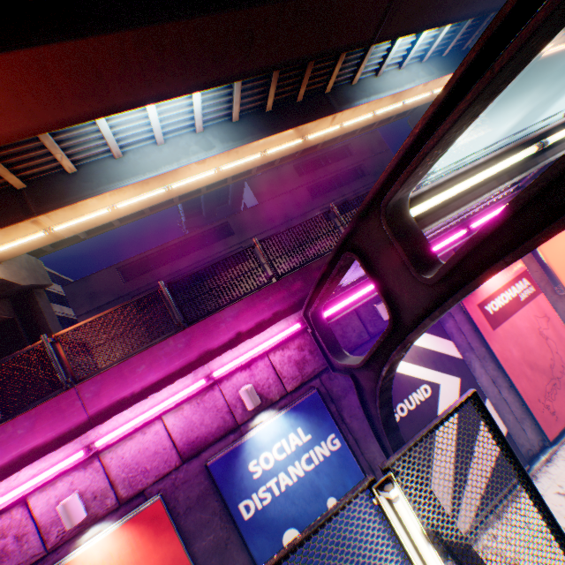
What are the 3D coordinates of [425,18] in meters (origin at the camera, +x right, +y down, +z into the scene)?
(5.77, -10.64, 11.37)

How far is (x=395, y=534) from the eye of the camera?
7.37 feet

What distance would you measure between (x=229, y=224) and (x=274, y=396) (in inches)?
976

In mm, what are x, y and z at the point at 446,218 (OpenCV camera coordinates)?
(1718, -671, 2963)

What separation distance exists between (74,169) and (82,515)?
1122 cm

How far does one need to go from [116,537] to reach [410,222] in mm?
6848

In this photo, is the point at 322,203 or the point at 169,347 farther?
the point at 322,203

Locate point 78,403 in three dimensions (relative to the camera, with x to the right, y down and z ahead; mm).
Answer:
(-3891, 2311, 5379)

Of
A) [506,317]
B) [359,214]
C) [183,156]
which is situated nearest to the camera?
[359,214]

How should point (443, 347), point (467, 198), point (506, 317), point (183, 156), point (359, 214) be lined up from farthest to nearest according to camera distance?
1. point (183, 156)
2. point (506, 317)
3. point (443, 347)
4. point (467, 198)
5. point (359, 214)

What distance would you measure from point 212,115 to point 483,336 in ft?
42.8

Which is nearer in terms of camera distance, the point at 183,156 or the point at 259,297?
the point at 259,297

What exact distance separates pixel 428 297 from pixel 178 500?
19.2 feet

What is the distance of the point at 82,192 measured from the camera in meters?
10.8

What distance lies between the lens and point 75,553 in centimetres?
479

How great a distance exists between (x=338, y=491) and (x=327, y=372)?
233 cm

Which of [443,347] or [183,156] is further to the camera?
[183,156]

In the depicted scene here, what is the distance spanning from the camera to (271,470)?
5.68 metres

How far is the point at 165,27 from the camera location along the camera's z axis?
6.93 metres

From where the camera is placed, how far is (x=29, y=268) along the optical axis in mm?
13516

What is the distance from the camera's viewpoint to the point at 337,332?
22.1 feet

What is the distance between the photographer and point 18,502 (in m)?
4.84

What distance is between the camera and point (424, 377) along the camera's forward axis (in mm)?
6828
